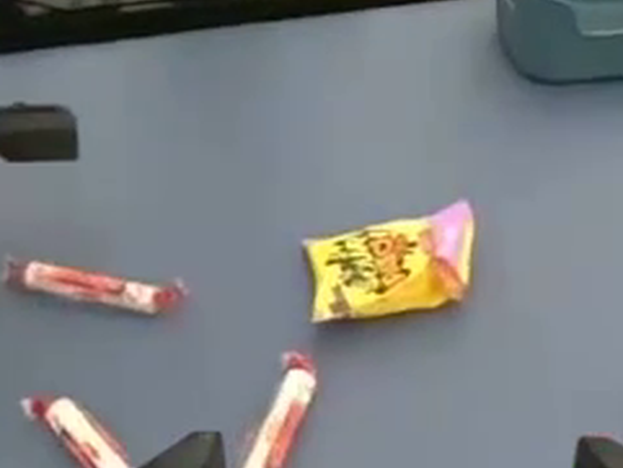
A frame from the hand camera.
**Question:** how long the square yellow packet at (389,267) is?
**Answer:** 69 millimeters

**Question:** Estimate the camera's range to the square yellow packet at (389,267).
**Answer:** 357 millimeters

